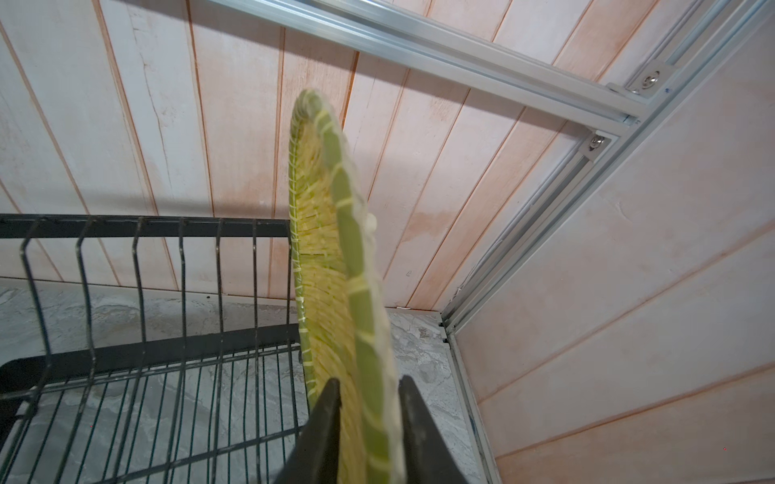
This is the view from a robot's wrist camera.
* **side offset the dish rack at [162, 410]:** Left 23 cm.
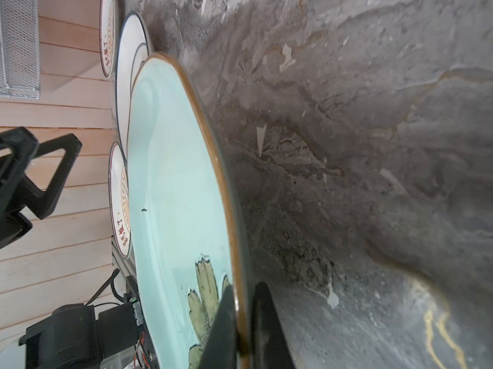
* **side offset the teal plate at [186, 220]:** Left 4 cm.
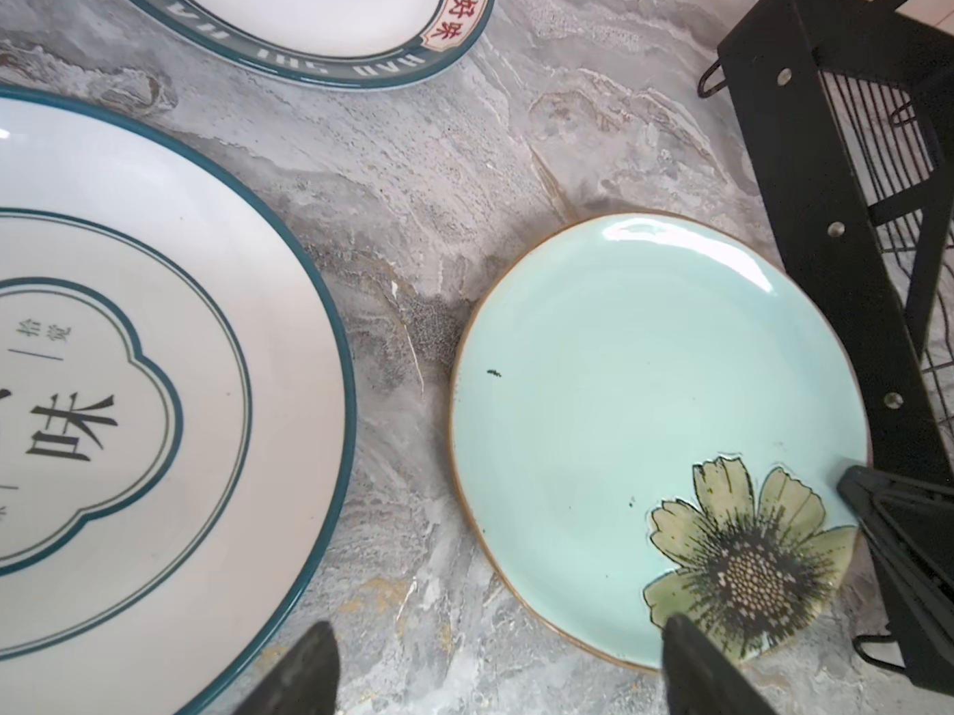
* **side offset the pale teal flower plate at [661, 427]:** Right 8 cm.
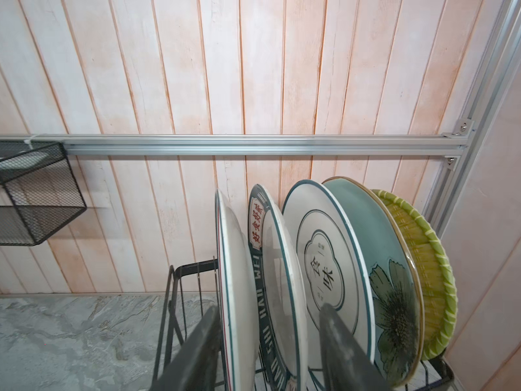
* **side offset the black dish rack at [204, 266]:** Left 9 cm.
